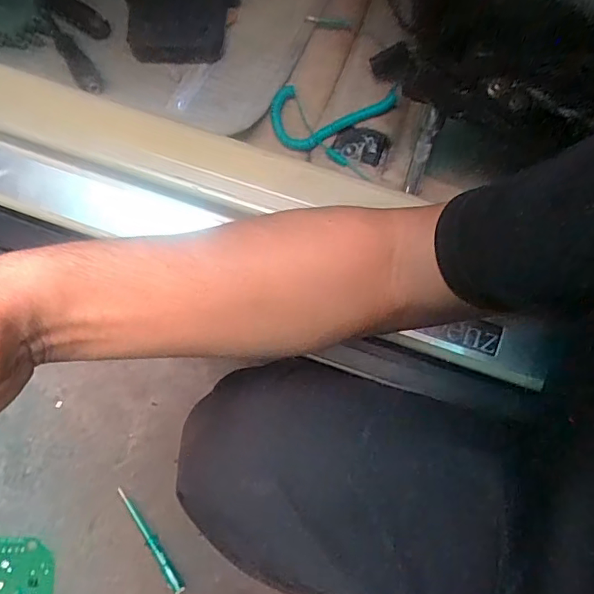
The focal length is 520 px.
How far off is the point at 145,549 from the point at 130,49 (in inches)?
23.92

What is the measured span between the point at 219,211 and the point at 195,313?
173mm

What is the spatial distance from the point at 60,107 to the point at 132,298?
0.27 m

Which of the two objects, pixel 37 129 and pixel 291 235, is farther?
pixel 37 129

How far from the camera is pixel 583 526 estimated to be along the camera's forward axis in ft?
1.28

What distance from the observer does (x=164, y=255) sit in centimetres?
25.6

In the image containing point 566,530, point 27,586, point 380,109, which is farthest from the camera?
point 380,109

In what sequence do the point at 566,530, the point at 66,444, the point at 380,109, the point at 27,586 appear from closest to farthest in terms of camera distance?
the point at 27,586 → the point at 566,530 → the point at 380,109 → the point at 66,444

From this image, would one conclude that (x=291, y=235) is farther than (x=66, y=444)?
No

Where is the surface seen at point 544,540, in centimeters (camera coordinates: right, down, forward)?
(18.5, 18.2, 39.5)

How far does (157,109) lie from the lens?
0.56 m

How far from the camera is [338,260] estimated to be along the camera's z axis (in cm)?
29.8

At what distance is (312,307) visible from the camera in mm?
299

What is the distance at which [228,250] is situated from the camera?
10.93 inches

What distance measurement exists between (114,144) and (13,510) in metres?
0.53

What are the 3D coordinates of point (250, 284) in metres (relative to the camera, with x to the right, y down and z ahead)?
(-0.025, -0.007, 0.278)

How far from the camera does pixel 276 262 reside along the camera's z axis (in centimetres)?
28.6

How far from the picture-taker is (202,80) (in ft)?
1.83

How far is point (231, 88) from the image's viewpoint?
1.841ft

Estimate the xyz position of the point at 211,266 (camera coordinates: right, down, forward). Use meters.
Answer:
(-0.045, -0.016, 0.268)

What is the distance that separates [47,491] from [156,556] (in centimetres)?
17.0

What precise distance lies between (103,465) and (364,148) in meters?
0.53

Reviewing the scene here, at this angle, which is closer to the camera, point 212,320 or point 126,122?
point 212,320
